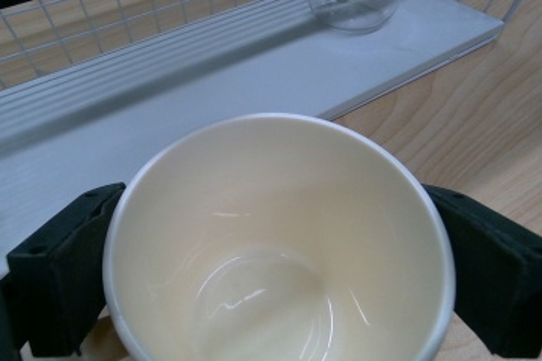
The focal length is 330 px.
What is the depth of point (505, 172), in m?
0.20
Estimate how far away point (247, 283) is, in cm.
12.3
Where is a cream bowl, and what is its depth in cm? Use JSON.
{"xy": [277, 259], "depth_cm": 12.7}
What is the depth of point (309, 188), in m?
0.10
